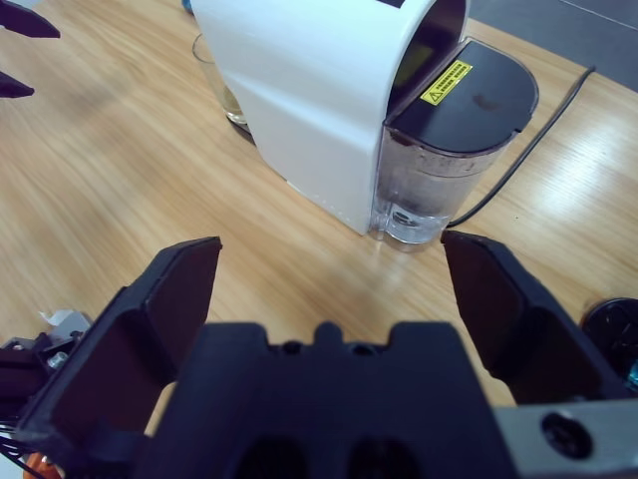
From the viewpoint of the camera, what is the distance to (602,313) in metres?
0.286

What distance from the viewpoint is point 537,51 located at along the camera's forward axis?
0.440 metres

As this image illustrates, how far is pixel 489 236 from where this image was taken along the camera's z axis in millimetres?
336

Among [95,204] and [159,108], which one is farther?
[159,108]

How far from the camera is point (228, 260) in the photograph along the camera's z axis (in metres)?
0.346

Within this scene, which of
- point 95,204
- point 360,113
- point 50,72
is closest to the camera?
point 360,113

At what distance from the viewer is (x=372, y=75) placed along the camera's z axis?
0.173 m

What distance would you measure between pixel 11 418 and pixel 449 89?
0.428 metres

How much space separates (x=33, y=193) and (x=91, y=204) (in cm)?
10.2

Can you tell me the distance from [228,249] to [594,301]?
399 mm

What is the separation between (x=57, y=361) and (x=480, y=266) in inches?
14.49

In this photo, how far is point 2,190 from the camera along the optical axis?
0.411 m

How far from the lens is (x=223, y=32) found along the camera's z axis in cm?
23.1

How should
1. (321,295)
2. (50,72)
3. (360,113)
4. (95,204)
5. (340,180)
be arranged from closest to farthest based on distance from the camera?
1. (360,113)
2. (340,180)
3. (321,295)
4. (95,204)
5. (50,72)

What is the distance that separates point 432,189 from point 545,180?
9.44 inches

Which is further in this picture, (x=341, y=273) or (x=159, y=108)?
(x=159, y=108)

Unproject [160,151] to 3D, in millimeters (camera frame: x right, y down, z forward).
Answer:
(-234, -144, 415)

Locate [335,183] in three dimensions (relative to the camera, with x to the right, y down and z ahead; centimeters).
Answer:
(0.8, -6.8, 28.6)

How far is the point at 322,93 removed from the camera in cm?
20.6

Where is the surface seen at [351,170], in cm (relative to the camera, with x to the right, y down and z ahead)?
(2.0, -7.0, 24.9)

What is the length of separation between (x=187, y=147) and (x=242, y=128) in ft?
0.278

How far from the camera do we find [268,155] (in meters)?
0.359

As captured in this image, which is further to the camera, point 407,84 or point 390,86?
point 407,84
